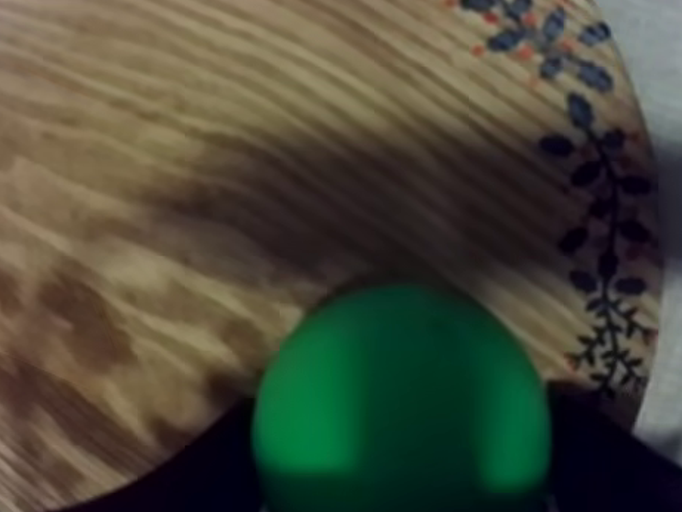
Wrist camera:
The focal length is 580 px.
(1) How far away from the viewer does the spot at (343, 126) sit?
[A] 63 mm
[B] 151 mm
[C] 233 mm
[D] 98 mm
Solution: B
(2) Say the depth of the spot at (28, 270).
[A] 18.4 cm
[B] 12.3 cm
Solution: A
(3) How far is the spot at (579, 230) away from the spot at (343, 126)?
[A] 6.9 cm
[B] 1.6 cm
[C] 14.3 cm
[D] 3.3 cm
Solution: A
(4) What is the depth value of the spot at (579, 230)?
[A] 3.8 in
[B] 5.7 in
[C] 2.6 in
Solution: B
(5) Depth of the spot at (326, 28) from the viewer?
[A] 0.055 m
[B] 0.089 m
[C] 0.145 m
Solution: C
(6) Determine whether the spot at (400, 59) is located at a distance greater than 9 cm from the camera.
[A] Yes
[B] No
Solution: A
